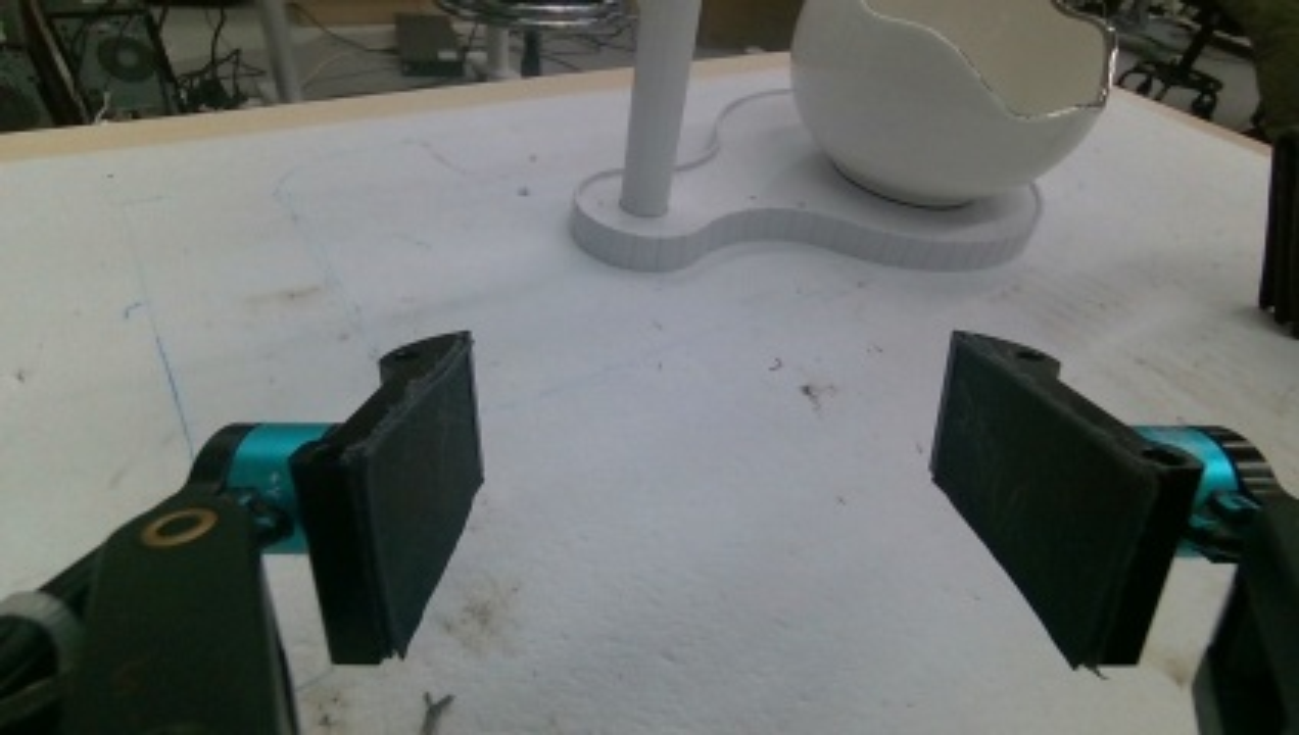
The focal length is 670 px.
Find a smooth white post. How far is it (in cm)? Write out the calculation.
Pixel: (660, 136)
Endpoints: (633, 104), (682, 110)
Apparent size = sqrt((682 - 633)**2 + (110 - 104)**2) = 49 px
Real size ~ 1.8 cm
Distance = focal length * real size / apparent size = 670 * 1.8 / 49 = 24.6 cm
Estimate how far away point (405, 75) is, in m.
1.879
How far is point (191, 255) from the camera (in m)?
0.235
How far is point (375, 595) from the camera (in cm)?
7.2
